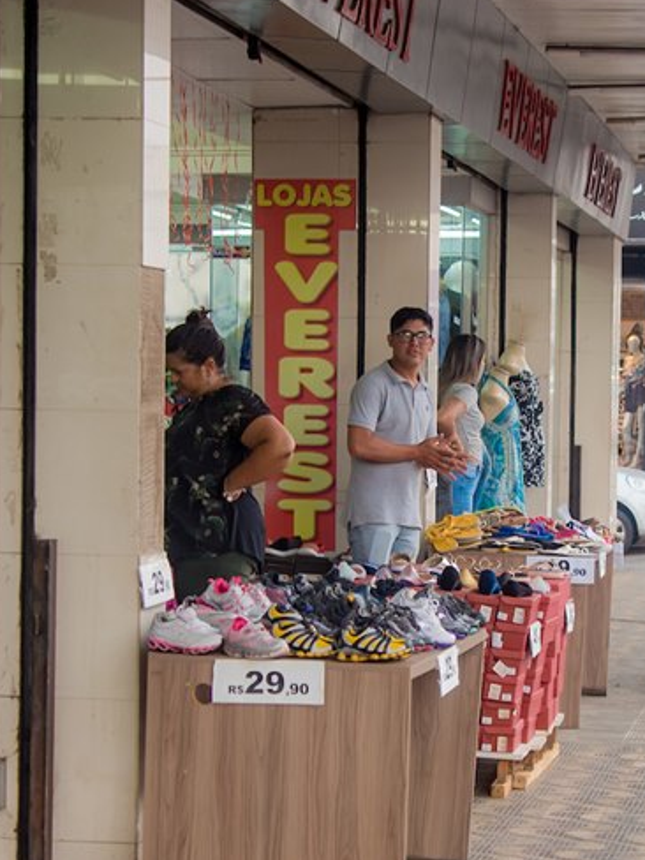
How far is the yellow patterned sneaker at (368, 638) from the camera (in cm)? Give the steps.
Edges: (335, 649), (411, 649)
Actual span across the view ≈ 21.7 cm
Apparent span = 411 − 335 = 76 px
Focal length ≈ 1810 px
Depth = focal length × actual span ÷ apparent span = 1810 × 21.7 ÷ 76 = 516.8 cm
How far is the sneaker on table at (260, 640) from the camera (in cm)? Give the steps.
Edges: (222, 636), (290, 653)
Actual span across the view ≈ 19.9 cm
Apparent span = √((290 − 222)² + (653 − 636)²) = 70 px
Depth = focal length × actual span ÷ apparent span = 1810 × 19.9 ÷ 70 = 514.6 cm
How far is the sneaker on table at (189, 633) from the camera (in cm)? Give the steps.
Edges: (147, 632), (222, 639)
Actual span across the view ≈ 21.8 cm
Apparent span = √((222 − 147)² + (639 − 632)²) = 75 px
Depth = focal length × actual span ÷ apparent span = 1810 × 21.8 ÷ 75 = 526.1 cm
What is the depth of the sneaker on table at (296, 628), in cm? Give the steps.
Edges: (266, 611), (334, 655)
Actual span across the view ≈ 23.3 cm
Apparent span = √((334 − 266)² + (655 − 611)²) = 81 px
Depth = focal length × actual span ÷ apparent span = 1810 × 23.3 ÷ 81 = 520.7 cm
